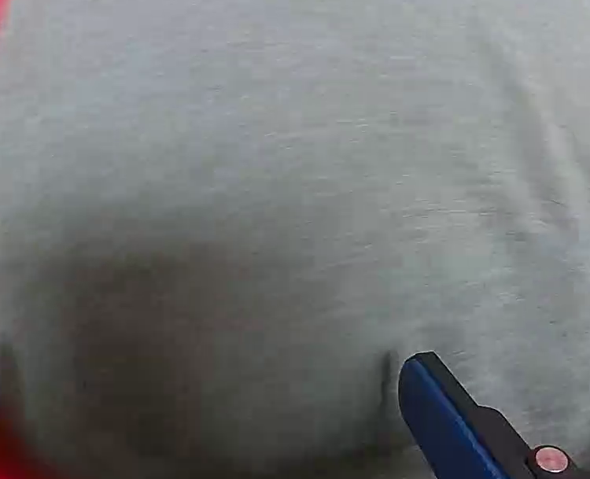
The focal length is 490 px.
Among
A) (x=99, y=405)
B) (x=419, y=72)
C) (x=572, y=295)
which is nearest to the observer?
(x=99, y=405)

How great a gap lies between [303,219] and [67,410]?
79 mm

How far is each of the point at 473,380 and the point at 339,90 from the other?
0.10 meters

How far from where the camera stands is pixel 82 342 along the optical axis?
111mm

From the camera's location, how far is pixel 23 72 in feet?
0.43

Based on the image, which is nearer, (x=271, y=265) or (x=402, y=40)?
(x=271, y=265)

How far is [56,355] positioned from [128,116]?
0.07 meters

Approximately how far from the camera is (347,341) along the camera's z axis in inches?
4.74

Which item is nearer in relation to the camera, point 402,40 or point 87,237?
point 87,237

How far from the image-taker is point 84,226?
0.383 ft

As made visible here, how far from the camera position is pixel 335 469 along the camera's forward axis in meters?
0.12

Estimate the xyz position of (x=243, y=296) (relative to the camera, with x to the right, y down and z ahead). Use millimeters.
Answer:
(-13, 14, 120)

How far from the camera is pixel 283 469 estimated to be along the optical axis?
0.12 m

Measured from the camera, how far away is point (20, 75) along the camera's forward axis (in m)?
0.13

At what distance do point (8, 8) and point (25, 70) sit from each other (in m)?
0.04

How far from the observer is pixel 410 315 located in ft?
0.41

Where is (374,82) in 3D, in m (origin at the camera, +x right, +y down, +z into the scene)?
(0.028, -0.051, 0.154)

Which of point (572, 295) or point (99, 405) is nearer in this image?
point (99, 405)

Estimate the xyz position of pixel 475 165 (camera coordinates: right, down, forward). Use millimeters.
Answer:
(58, -22, 146)

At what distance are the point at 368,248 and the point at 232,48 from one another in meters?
0.08

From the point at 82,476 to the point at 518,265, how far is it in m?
0.14

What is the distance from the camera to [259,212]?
0.13m

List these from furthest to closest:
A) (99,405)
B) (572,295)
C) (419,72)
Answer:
(419,72)
(572,295)
(99,405)
